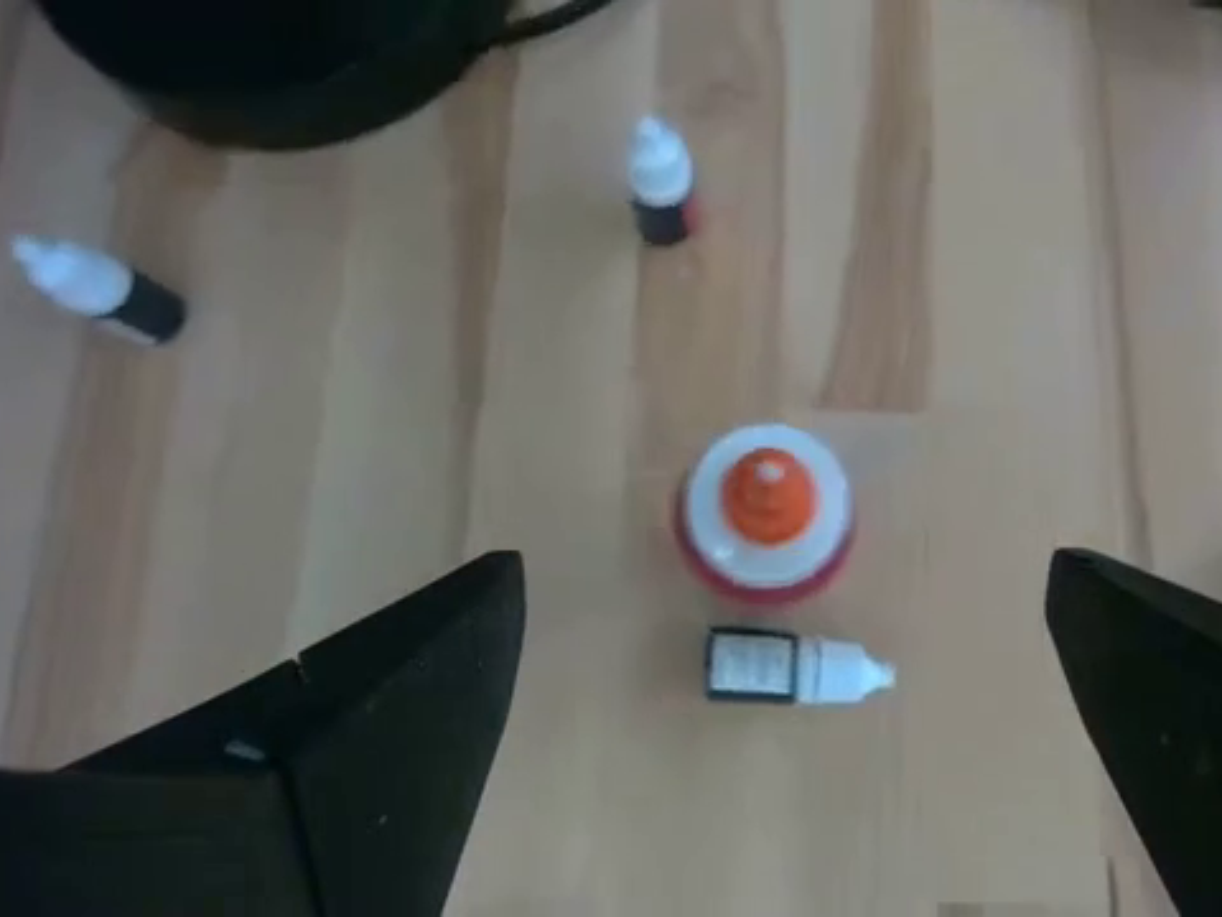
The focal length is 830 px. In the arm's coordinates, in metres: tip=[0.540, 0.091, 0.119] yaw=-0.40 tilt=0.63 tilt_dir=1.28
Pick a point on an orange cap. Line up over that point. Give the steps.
Orange cap: at (770, 495)
Going straight down, the gripper lands at: (804, 635)
Gap right in the image ≈ -0.005 m
Gap up in the image ≈ 0.017 m
Image right, in the arm's axes = (cos(yaw), sin(yaw)) = (cos(-0.40), sin(-0.40)) = (0.921, -0.389)
Image up, in the arm's axes = (-sin(yaw), cos(yaw)) = (0.389, 0.921)
Move = gap right · image right + gap up · image up = -0.005 · (0.921, -0.389) + 0.017 · (0.389, 0.921) = (0.002, 0.018) m
Goal = tip + move = (0.540, 0.091) + (0.002, 0.018) = (0.542, 0.109) m
Distance to move = √(0.002² + 0.018²) = 0.018 m
Lined up before moving (within 0.02 m)? 0.018 < 0.02, so yes
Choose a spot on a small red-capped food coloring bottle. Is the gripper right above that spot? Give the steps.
Small red-capped food coloring bottle: at (663, 164)
Going straight down, the gripper lands at: (804, 635)
Gap right in the image ≈ -0.034 m
Gap up in the image ≈ 0.119 m
Image right, in the arm's axes = (cos(yaw), sin(yaw)) = (cos(-0.40), sin(-0.40)) = (0.921, -0.389)
Image up, in the arm's axes = (-sin(yaw), cos(yaw)) = (0.389, 0.921)
Move = gap right · image right + gap up · image up = -0.034 · (0.921, -0.389) + 0.119 · (0.389, 0.921) = (0.015, 0.123) m
Goal = tip + move = (0.540, 0.091) + (0.015, 0.123) = (0.555, 0.214) m
Distance to move = √(0.015² + 0.123²) = 0.124 m
Lined up (within 0.02 m)? 0.124 ≥ 0.02, so no
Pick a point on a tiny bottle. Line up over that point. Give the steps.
Tiny bottle: at (98, 289)
Going straight down, the gripper lands at: (804, 635)
Gap right in the image ≈ -0.185 m
Gap up in the image ≈ 0.088 m
Image right, in the arm's axes = (cos(yaw), sin(yaw)) = (cos(-0.40), sin(-0.40)) = (0.921, -0.389)
Image up, in the arm's axes = (-sin(yaw), cos(yaw)) = (0.389, 0.921)
Move = gap right · image right + gap up · image up = -0.185 · (0.921, -0.389) + 0.088 · (0.389, 0.921) = (-0.136, 0.153) m
Goal = tip + move = (0.540, 0.091) + (-0.136, 0.153) = (0.404, 0.244) m
Distance to move = √((-0.136)² + 0.153²) = 0.205 m
Lined up before moving (within 0.02 m)? 0.205 ≥ 0.02, so no
